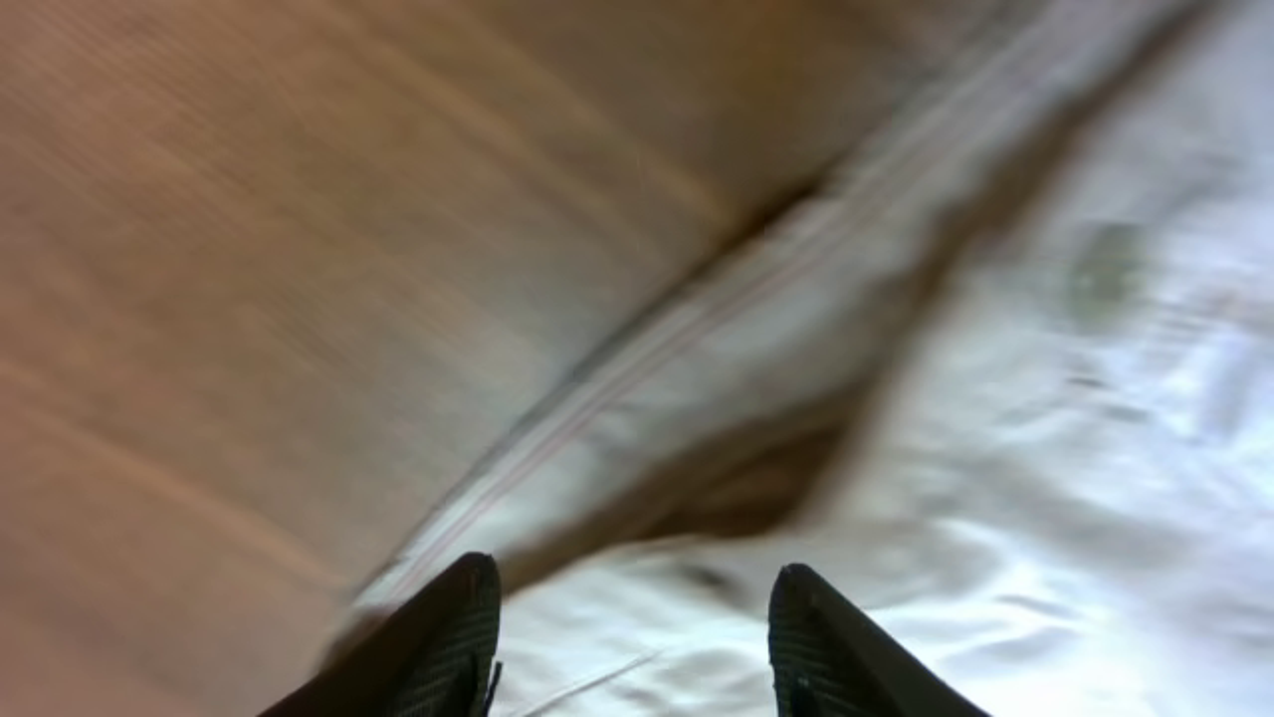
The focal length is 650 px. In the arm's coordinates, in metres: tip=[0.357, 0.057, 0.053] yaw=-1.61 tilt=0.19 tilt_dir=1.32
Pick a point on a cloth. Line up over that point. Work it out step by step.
Cloth: pixel (1016, 275)
Spot straight below the gripper: (685, 400)
Error right in the image ~ 0.064 m
Error up in the image ~ 0.035 m
Image right, in the arm's axes = (cos(yaw), sin(yaw)) = (cos(-1.61), sin(-1.61)) = (-0.039, -0.999)
Image up, in the arm's axes = (-sin(yaw), cos(yaw)) = (0.999, -0.039)
Move = error right * image right + error up * image up = 0.064 * (-0.039, -0.999) + 0.035 * (0.999, -0.039) = (0.032, -0.065) m
New position = tip + move = (0.357, 0.057) + (0.032, -0.065) = (0.389, -0.008) m
Distance to move = sqrt(0.032**2 + (-0.065)**2) = 0.072 m
Lined up before the move (within 0.02 m)? 0.072 >= 0.02, so no
